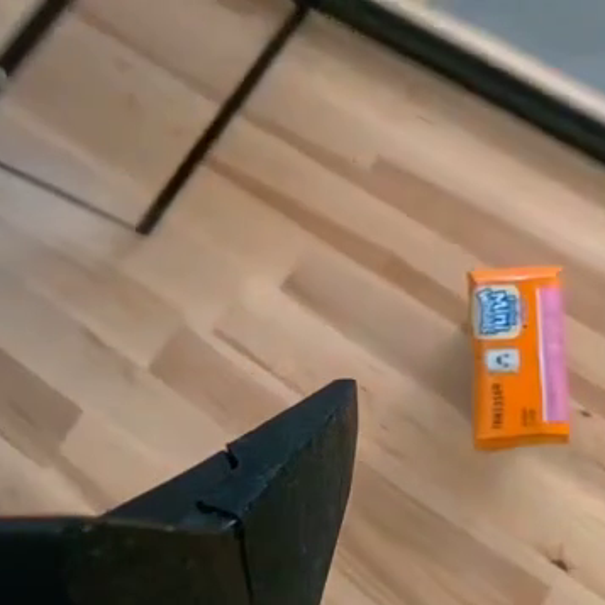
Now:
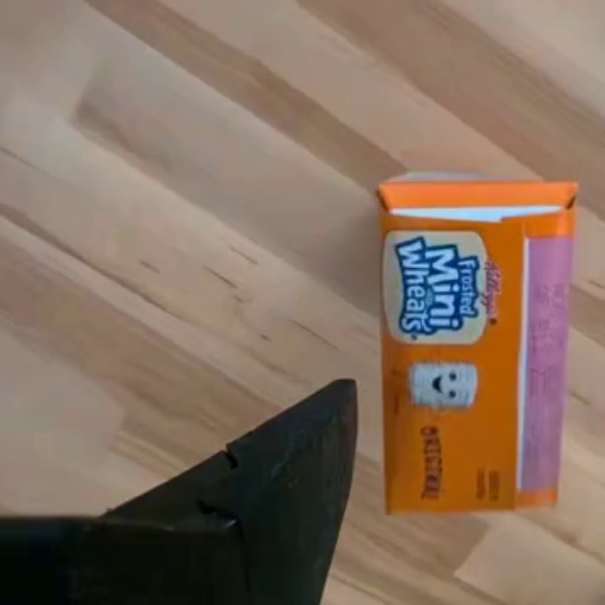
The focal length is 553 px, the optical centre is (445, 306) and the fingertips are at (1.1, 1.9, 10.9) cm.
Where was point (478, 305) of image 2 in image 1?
[517, 319]
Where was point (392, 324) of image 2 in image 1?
[475, 331]
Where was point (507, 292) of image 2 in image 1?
[530, 312]
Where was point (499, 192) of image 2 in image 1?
[522, 269]
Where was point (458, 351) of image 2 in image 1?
[508, 342]
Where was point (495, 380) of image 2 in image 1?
[528, 357]
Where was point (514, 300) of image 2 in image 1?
[534, 315]
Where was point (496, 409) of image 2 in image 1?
[530, 372]
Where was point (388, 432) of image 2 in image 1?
[474, 392]
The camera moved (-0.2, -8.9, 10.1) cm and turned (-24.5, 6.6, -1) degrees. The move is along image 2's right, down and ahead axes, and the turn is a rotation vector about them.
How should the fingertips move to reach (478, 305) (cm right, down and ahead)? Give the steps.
In image 1: (517, 319)
Lens distortion: small
Corrected for the turn = (517, 319) rotated by (24.5, -6.6, 1) degrees = (457, 71)
Parallax in y = 71 - 305 = -234 px
Pixels from centre = 71 - 306 = -235 px
Depth = (focal length × move down - pixels from centre × move ahead) / parallax = (553 × (-8.9) - (-235) × 10.1) / (-234) = (-4921.7 - (-2373.5)) / (-234) = -2548.2 / (-234) = 10.9 cm
Right of the camera = (x - centre x) × depth / focal length = (478 - 445) × 10.9 / 553 = 0.7 cm
Down from the camera = (y - centre y) × depth / focal length = (305 - 306) × 10.9 / 553 = 0.0 cm
Offset = (right, down, depth) - fingertips = (0.7, 0.0, 10.9) - (1.1, 1.9, 10.9) = (-0.4, -1.9, 0.0) cm
Would closing now pinch that exact spot? maybe
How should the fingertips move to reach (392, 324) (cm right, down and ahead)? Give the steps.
In image 1: (475, 331)
Lens distortion: small
Corrected for the turn = (475, 331) rotated by (24.5, -6.6, 1) degrees = (412, 83)
Parallax in y = 83 - 324 = -241 px
Pixels from centre = 83 - 306 = -223 px
Depth = (focal length × move down - pixels from centre × move ahead) / parallax = (553 × (-8.9) - (-223) × 10.1) / (-241) = (-4921.7 - (-2252.3)) / (-241) = -2669.4 / (-241) = 11.1 cm
Right of the camera = (x - centre x) × depth / focal length = (392 - 445) × 11.1 / 553 = -1.1 cm
Down from the camera = (y - centre y) × depth / focal length = (324 - 306) × 11.1 / 553 = 0.4 cm
Offset = (right, down, depth) - fingertips = (-1.1, 0.4, 11.1) - (1.1, 1.9, 10.9) = (-2.2, -1.5, 0.2) cm
Would closing now pinch that exact spot? maybe
